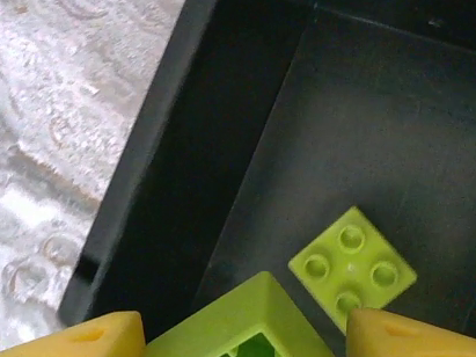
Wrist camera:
<question>Suppose the right side of the image were blacked out. Would the part of the black bin at pixel (396, 60) be hidden?</question>
<answer>yes</answer>
<question>To push the green lego at pixel (350, 269) off the nearer of the photo's left and right edges, which side of it do I poke, right or left?</question>
<answer>left</answer>
